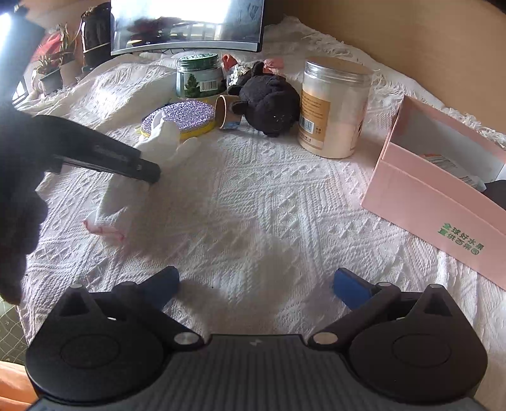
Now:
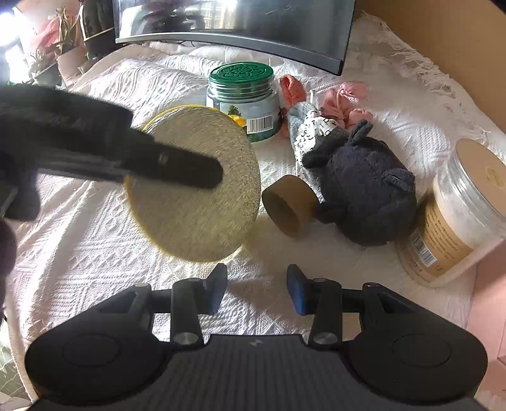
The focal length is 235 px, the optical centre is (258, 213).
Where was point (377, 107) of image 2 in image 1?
[291, 72]
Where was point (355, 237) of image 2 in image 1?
[256, 120]
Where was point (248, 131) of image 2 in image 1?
[201, 90]
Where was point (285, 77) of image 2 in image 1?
[225, 56]
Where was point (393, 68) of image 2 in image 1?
[304, 47]
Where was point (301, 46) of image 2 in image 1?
[236, 40]
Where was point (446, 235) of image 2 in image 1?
[311, 101]
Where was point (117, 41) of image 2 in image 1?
[112, 53]
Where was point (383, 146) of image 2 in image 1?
[272, 74]
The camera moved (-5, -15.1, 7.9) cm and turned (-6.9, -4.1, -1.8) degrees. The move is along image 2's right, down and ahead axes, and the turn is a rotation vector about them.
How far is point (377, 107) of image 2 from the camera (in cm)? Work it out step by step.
Match in image 1: (291, 72)
Lens distortion: too large to triangulate
Estimated depth: about 22.4 cm
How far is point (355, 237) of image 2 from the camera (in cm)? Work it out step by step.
Match in image 1: (256, 120)
Lens distortion: too large to triangulate
Estimated depth: about 15.6 cm
